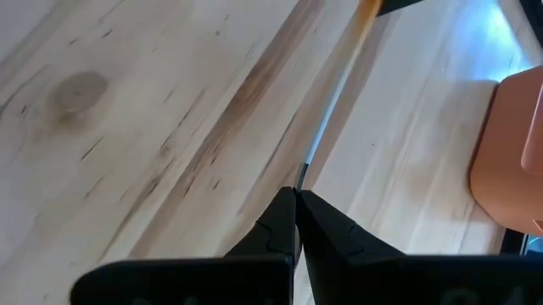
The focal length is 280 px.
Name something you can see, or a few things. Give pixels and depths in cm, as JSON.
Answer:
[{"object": "thin silver shaft", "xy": [303, 173], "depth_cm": 20.6}]

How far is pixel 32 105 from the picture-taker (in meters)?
0.128

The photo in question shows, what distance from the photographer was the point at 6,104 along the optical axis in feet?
0.404

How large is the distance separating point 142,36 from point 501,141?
1.205 ft

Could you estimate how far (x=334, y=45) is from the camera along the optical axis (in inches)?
8.65

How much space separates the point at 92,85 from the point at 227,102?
0.073 meters

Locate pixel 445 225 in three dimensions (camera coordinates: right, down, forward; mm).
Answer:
(186, 81, 300)

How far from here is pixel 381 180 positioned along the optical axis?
24.9 cm

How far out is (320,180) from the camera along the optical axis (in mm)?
214

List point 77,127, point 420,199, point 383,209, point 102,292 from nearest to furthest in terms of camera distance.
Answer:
point 102,292, point 77,127, point 383,209, point 420,199

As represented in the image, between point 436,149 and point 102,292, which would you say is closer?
point 102,292

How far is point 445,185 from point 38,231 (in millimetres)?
345

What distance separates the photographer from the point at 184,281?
3.4 cm

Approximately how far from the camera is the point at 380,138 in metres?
0.247

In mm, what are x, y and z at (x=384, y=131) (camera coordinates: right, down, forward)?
(99, -19, 250)

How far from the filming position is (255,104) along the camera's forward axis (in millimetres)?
186

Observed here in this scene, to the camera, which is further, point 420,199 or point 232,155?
point 420,199

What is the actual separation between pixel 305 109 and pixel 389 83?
101 mm
